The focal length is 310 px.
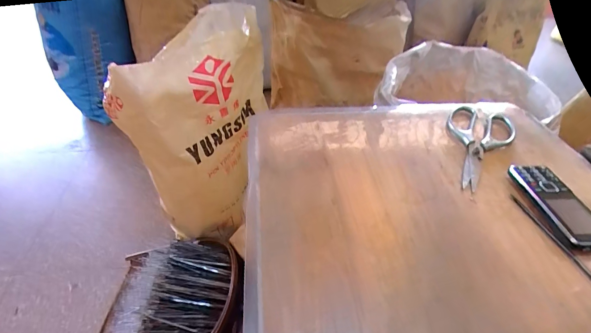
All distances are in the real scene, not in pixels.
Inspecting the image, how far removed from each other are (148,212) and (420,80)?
99.9 cm

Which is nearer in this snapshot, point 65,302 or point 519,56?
point 65,302

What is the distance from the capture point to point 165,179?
76.7 centimetres

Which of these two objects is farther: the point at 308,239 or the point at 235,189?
the point at 235,189

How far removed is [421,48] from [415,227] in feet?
1.99

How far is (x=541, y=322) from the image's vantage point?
0.28 m

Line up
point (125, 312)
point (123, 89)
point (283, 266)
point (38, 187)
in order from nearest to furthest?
point (283, 266) < point (123, 89) < point (125, 312) < point (38, 187)

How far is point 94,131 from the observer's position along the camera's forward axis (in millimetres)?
1534

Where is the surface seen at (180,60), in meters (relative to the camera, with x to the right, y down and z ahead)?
(-0.232, -0.214, 0.627)

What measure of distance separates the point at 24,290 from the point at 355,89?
118.7 centimetres

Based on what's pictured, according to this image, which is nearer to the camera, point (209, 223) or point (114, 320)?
point (114, 320)

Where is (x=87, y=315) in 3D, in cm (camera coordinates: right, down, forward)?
(-58.8, 42.2, 88.0)

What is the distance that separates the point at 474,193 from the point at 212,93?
56.7 cm

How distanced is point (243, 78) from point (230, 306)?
1.938 feet

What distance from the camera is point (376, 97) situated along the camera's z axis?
74.8cm

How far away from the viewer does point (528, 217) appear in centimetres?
37.3

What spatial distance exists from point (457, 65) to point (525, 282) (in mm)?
721

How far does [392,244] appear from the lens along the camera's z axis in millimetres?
336

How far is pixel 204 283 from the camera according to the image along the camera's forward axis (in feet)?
2.62

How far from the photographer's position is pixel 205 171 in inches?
30.30

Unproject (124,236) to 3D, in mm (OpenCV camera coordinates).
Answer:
(-574, 233, 1043)

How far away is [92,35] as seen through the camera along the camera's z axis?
1.44 meters

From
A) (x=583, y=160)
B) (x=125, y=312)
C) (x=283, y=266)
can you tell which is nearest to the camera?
(x=283, y=266)
